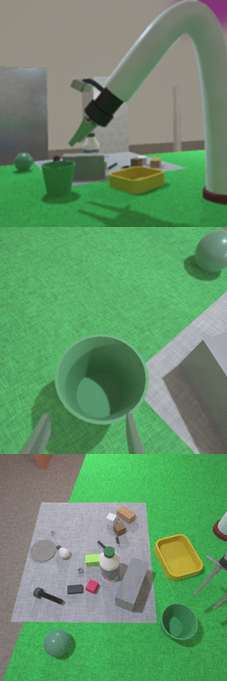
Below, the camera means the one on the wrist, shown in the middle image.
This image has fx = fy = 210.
Query: What's nearer the camera in this picture, the cup at (101, 379) or the ball at (216, 250)?
A) the ball
B) the cup
Result: B) the cup
Query: Estimate the distance from the camera to the spot at (13, 350).
A) 606 millimeters
B) 290 millimeters
C) 139 millimeters
Result: B) 290 millimeters
Query: Could you estimate how far the spot at (188, 393) is from the camera?
A) 1234 millimeters
B) 286 millimeters
C) 594 millimeters
Result: B) 286 millimeters
Query: In this image, is the spot at (129, 385) over 600 millimeters away from the camera?
A) No
B) Yes
Result: A) No
Query: Find how much deeper the spot at (158, 321) is than the spot at (73, 406) in this image.
A) 75 millimeters
B) 127 millimeters
Result: B) 127 millimeters
